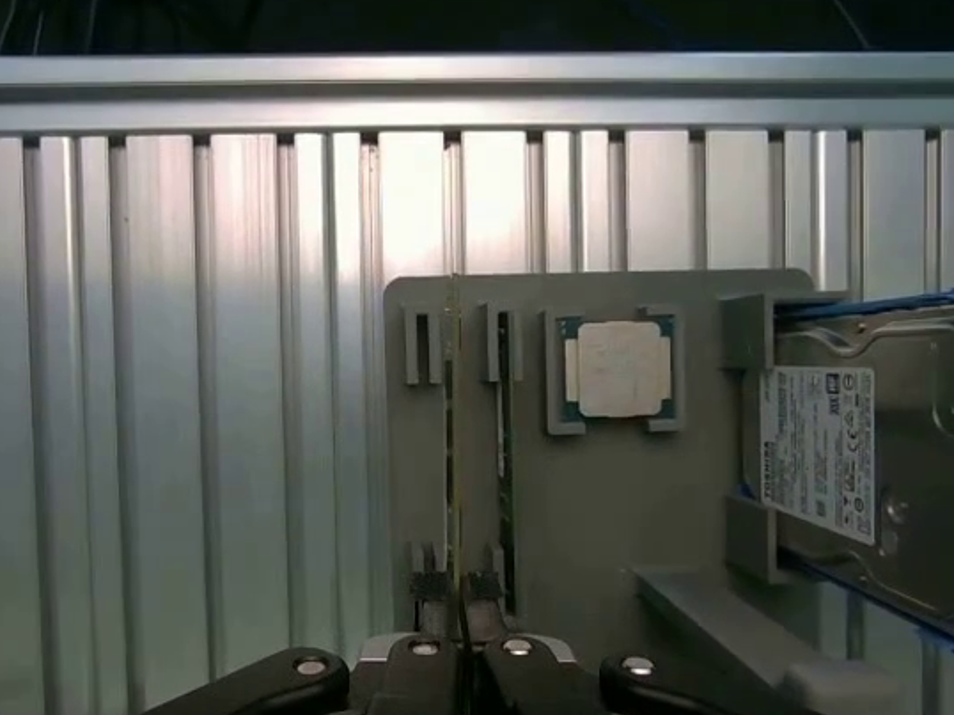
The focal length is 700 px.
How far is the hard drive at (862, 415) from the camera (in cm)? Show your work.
Real size ≈ 10.4 cm
Opposite edges: (862, 306), (862, 593)
Apparent size = 593 - 306 = 287 px
Depth = focal length · real size / apparent size = 700 · 10.4 / 287 = 25.4 cm
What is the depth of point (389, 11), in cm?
114.8
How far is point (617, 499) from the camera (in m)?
0.33
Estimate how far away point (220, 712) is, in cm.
8.7
